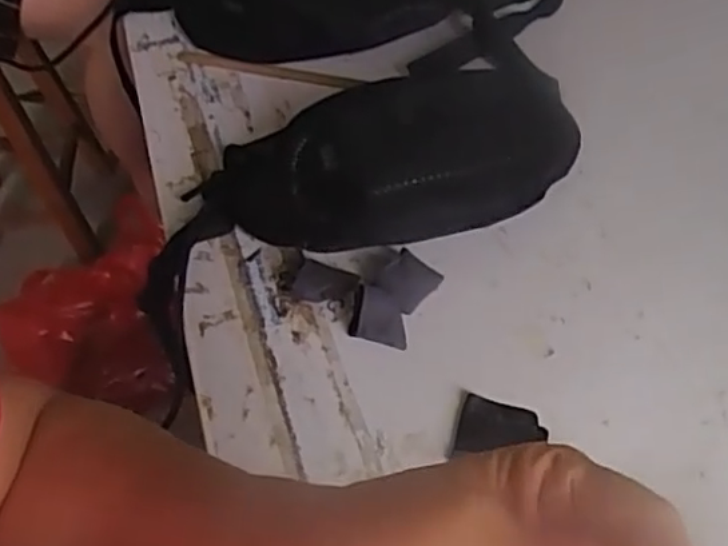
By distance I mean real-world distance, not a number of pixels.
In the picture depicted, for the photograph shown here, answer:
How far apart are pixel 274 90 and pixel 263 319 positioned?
265mm

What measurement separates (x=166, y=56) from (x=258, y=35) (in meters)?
0.093

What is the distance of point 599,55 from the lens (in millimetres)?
790

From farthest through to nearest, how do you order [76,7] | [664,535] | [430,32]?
[76,7] → [430,32] → [664,535]

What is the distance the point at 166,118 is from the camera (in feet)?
2.310

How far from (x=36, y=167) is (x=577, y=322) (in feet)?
4.066

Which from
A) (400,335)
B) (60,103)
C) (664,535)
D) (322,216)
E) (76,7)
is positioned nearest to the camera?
(664,535)

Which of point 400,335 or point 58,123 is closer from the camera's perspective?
point 400,335

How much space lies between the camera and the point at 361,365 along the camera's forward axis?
0.510 metres

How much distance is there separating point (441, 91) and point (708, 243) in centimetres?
23.0

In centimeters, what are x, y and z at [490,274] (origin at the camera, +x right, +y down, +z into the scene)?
(9.3, 0.1, 55.8)

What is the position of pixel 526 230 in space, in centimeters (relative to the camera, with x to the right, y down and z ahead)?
(12.4, -3.3, 58.3)

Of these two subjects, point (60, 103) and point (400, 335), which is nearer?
point (400, 335)

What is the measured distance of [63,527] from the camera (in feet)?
1.003

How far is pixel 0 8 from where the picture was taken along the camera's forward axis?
1.093 meters

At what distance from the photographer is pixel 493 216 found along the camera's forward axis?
57.0 cm

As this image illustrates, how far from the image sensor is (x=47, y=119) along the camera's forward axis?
1633 mm

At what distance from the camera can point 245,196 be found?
2.003ft

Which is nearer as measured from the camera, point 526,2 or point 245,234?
point 245,234

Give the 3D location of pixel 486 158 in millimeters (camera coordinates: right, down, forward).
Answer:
(92, -86, 574)

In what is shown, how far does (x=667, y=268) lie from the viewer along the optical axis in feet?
1.780

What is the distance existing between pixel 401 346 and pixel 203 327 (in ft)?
0.460

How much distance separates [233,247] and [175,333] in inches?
3.23
